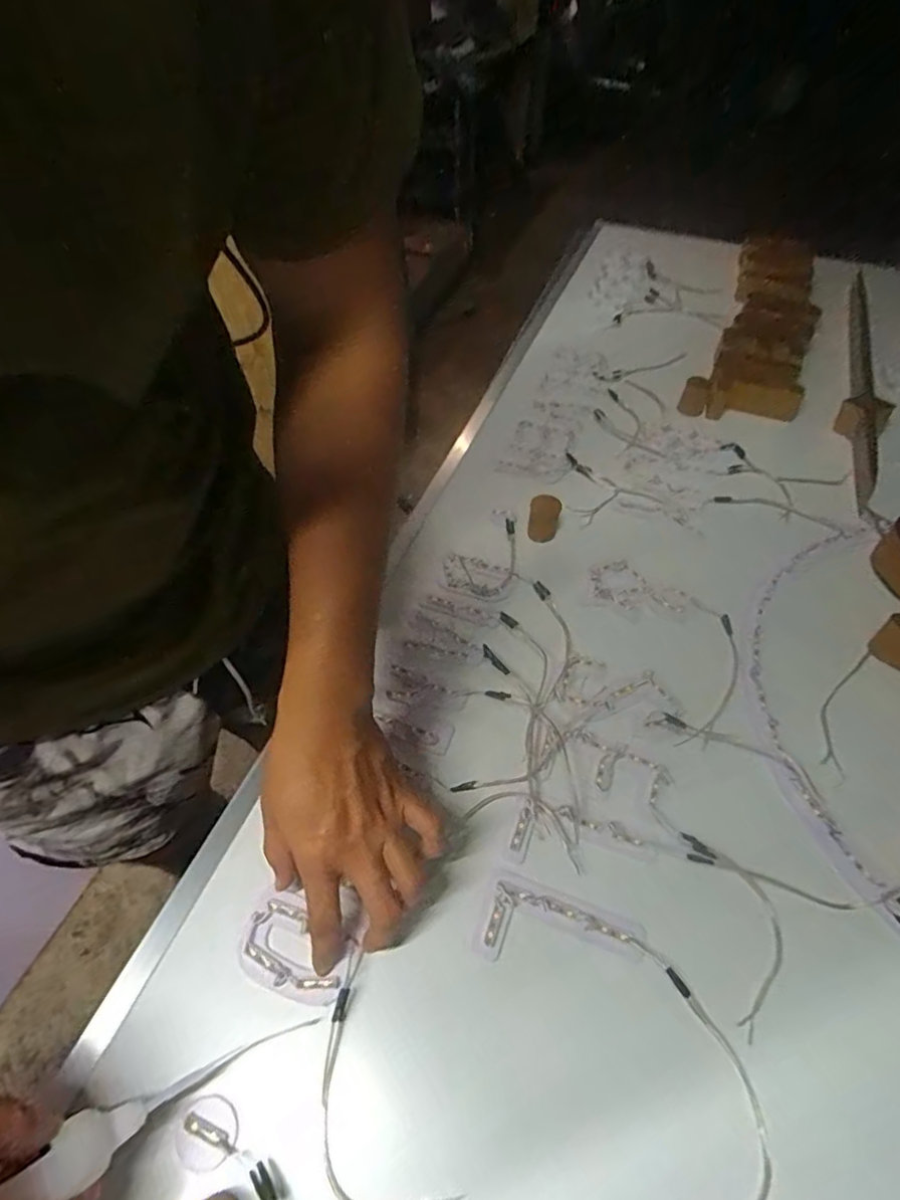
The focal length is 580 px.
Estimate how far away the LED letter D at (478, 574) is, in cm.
59.5
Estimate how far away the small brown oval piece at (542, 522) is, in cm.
63.3
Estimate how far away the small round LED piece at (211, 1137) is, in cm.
34.0
